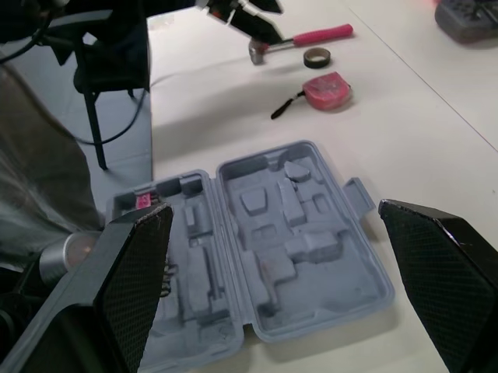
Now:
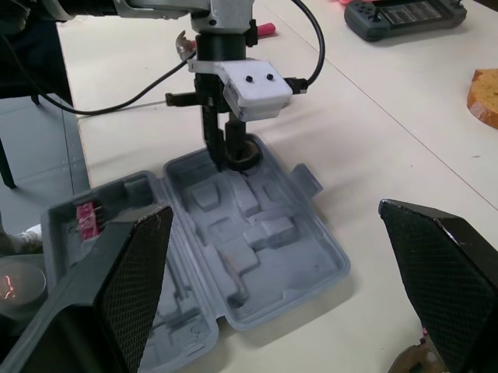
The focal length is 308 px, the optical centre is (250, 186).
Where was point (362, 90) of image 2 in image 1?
[444, 99]
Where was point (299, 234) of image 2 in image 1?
[344, 252]
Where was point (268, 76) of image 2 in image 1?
moved
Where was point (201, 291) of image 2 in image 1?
[233, 295]
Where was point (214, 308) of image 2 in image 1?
[243, 314]
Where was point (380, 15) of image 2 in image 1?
[480, 13]
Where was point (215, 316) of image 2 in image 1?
[243, 322]
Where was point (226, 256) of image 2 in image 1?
[263, 263]
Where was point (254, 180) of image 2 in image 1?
[304, 190]
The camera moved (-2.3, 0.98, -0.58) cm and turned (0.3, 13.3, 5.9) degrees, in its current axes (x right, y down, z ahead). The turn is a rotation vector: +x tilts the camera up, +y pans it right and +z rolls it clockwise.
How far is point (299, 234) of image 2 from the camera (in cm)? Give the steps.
Same point in image 1: (344, 252)
Lens distortion: small
Without the rotation = (344, 252) rotated by (-0.3, -13.3, -5.9) degrees = (276, 245)
Shift in x = 276 - 299 = -23 px
Pixels from centre = 276 - 250 = 26 px
Depth = (focal length × move right - pixels from centre × move ahead) / shift = (308 × (-2.3) - 26 × (-0.58)) / (-23) = (-708.4 - (-15.08)) / (-23) = -693.32 / (-23) = 30.1 cm
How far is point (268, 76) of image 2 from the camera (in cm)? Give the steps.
Same point in image 1: it moved, so can't triangulate
Depth by eye ≈ 25.1 cm
